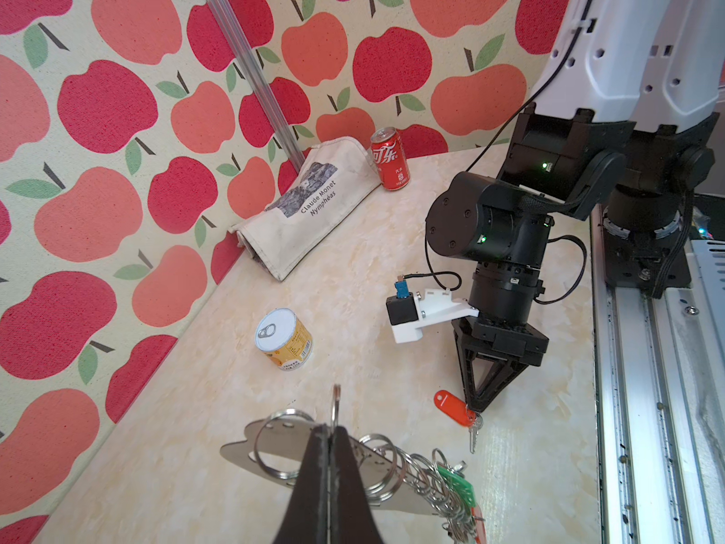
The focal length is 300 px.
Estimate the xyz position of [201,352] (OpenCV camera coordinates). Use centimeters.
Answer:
(-32.9, 15.3, 58.5)

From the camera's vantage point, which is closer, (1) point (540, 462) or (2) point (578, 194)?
(2) point (578, 194)

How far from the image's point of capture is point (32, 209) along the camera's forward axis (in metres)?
0.45

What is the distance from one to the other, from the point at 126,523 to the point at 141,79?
755 mm

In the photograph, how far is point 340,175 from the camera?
69.9cm

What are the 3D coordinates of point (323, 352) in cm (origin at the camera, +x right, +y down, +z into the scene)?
(-6.6, 12.0, 48.7)

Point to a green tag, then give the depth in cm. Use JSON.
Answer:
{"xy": [459, 485], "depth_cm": 18.0}

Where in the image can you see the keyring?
[240, 450]

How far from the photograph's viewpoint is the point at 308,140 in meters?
0.93

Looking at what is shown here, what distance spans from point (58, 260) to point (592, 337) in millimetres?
811

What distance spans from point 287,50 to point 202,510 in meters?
0.90

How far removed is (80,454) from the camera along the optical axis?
52.0cm

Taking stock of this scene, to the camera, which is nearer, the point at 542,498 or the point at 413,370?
the point at 542,498

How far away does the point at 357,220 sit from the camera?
0.68 metres

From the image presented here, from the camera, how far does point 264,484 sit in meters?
0.39

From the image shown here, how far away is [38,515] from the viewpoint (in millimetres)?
472

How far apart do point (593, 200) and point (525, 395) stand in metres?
0.20

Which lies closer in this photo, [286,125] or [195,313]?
[195,313]

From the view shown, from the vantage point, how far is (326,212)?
67.5 cm
